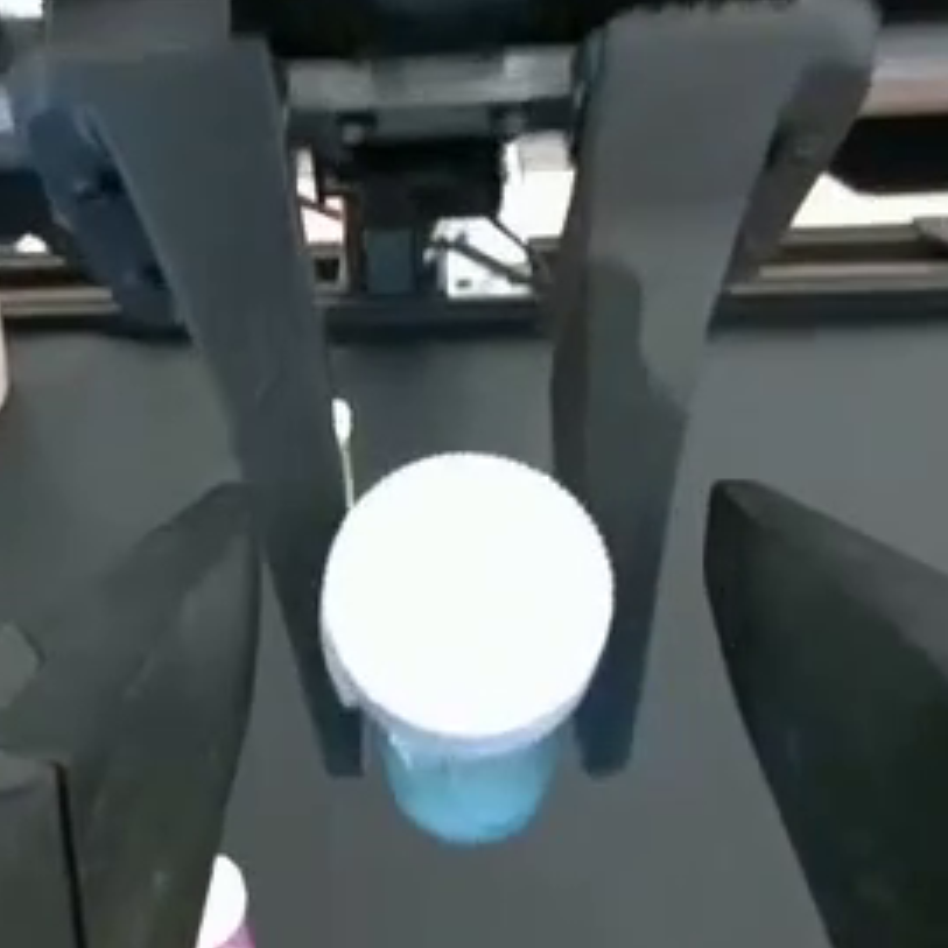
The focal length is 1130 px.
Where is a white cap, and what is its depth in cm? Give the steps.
Location: (463, 585)
Endpoints: (330, 553), (603, 644)
Size in the image = sqrt((603 - 330)**2 + (644 - 553)**2) = 288 px
Actual size ~ 2.7 cm
Distance from the camera = focal length * actual size / size in the image = 1130 * 2.7 / 288 = 10.6 cm
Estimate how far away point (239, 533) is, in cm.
9.2
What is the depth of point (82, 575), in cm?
52.3
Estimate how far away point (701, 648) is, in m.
0.466
